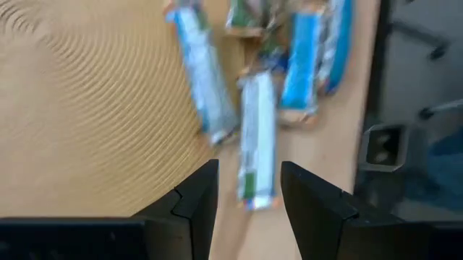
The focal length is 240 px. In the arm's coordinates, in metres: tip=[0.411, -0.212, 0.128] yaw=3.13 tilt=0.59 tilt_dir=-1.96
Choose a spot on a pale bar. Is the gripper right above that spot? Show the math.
Pale bar: pixel (257, 147)
Where the gripper would land: (213, 176)
Error right in the image ≈ 0.038 m
Error up in the image ≈ 0.026 m
Image right, in the arm's axes = (cos(yaw), sin(yaw)) = (cos(3.13), sin(3.13)) = (-1.000, 0.012)
Image up, in the arm's axes = (-sin(yaw), cos(yaw)) = (-0.012, -1.000)
Move = error right × image right + error up × image up = 0.038 × (-1.000, 0.012) + 0.026 × (-0.012, -1.000) = (-0.038, -0.026) m
New position = tip + move = (0.411, -0.212) + (-0.038, -0.026) = (0.373, -0.238) m
Distance to move = √((-0.038)² + (-0.026)²) = 0.046 m
Lined up (within 0.02 m)? 0.046 ≥ 0.02, so no
